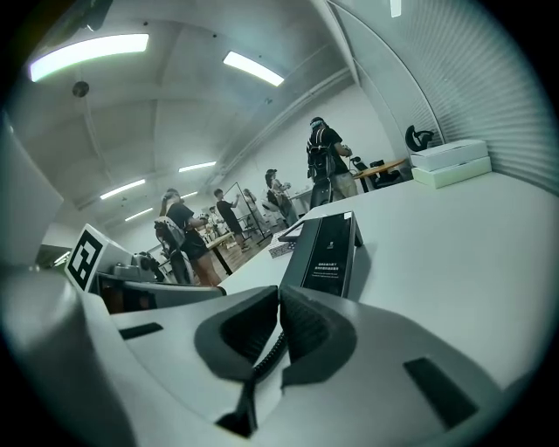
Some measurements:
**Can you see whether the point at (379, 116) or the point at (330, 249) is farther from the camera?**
the point at (379, 116)

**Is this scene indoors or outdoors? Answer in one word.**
Indoors

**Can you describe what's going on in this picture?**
A wide fisheye view from a gripper looks across a white surface with a dark box standing just beyond the black gripper tips. In the background, several people, some wearing backpack-like gear, stand around a bright room lit by long ceiling lights. A couple of pale boxes are stacked on the right, next to a ridged wall or panel.

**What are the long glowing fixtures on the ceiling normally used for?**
They are used to light up the room.

